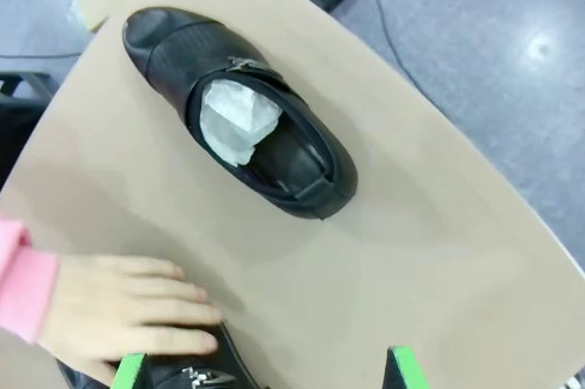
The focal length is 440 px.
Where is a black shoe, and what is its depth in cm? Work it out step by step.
Pixel: (299, 168)
Edge pixels: (200, 144), (278, 74)
Span in pixels = √((278 - 200)² + (144 - 74)²) = 105 px
Physical span ≈ 7.7 cm
Distance = focal length · physical span / span in pixels = 440 · 7.7 / 105 = 32.3 cm
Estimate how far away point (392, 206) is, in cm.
35.8
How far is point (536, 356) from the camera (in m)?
0.334
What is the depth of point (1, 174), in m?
0.690
